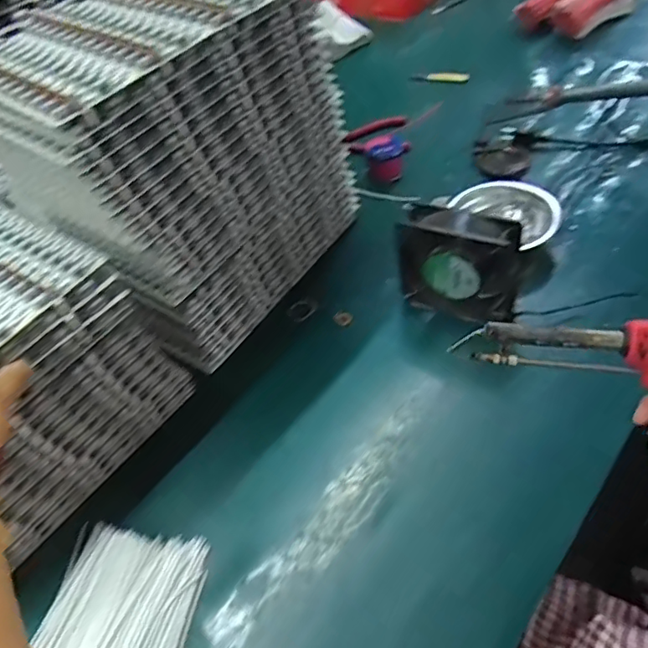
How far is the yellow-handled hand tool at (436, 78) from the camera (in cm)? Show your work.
Opposite edges: (411, 76), (469, 79)
Real size across the view: about 10.0 cm
Size in pixels = sqrt((469 - 411)^2 + (79 - 76)^2) = 58 px
Focal length: about 570 px
Depth = focal length * real size / size in pixels = 570 * 10.0 / 58 = 98.3 cm
